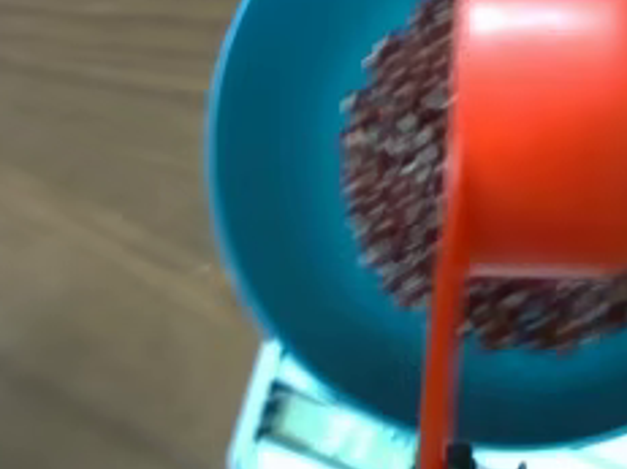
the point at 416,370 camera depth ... 26.3 centimetres.
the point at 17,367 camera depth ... 39.8 centimetres.
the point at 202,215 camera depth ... 37.1 centimetres.
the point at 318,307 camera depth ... 26.8 centimetres.
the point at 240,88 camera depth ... 26.1 centimetres.
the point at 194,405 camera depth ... 36.5 centimetres.
